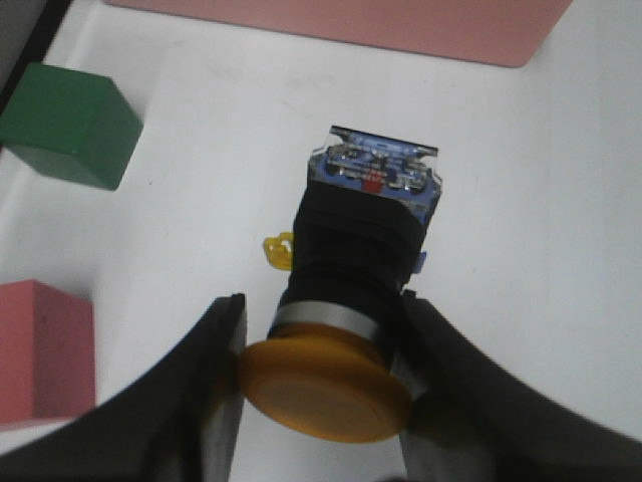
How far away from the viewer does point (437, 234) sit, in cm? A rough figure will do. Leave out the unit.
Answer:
28
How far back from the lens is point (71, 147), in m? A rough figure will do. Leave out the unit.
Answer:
0.24
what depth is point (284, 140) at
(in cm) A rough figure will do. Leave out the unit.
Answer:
29
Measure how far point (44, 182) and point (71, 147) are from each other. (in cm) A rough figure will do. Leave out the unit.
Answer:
5
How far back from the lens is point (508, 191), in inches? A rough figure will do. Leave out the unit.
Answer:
11
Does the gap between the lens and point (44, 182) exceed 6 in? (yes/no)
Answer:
yes
